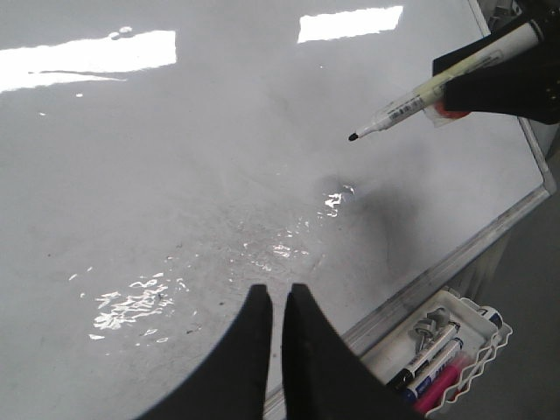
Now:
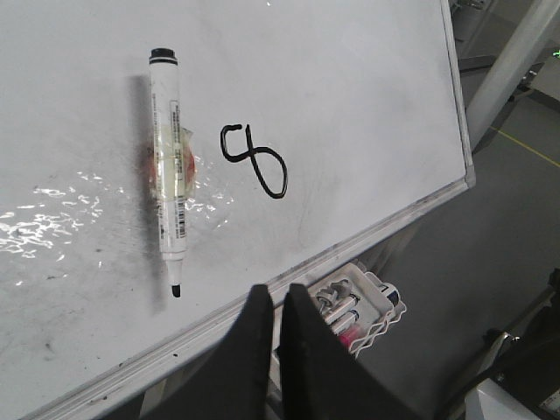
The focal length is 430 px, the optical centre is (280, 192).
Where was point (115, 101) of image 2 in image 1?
[215, 176]
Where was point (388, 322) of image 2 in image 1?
[496, 346]
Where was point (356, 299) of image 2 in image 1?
[457, 326]
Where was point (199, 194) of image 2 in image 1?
[292, 242]
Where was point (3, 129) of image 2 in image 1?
[139, 214]
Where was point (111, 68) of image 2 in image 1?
[208, 150]
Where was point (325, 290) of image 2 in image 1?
[423, 320]
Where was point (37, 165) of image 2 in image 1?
[166, 239]
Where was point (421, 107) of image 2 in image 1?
[481, 125]
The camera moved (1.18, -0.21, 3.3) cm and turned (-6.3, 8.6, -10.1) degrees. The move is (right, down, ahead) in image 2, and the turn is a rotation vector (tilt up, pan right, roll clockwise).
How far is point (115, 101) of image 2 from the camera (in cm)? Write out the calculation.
In image 1: (215, 176)
Lens distortion: small
With the camera's turn undone = (215, 176) rotated by (6.3, -8.6, 10.1) degrees = (154, 109)
Parallax in x = 154 - 115 = 39 px
Pixels from centre = 154 - 280 = -126 px
Depth = (focal length * move right - pixels from centre * move ahead) / parallax = (430 * 1.18 - (-126) * 3.3) / 39 = (507.4 - (-415.8)) / 39 = 923.2 / 39 = 23.7 cm
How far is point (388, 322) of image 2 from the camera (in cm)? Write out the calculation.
In image 1: (496, 346)
Lens distortion: small
With the camera's turn undone = (496, 346) rotated by (6.3, -8.6, 10.1) degrees = (392, 314)
Parallax in y = 314 - 322 = -8 px, too small to triangulate
Depth: about 61.9 cm
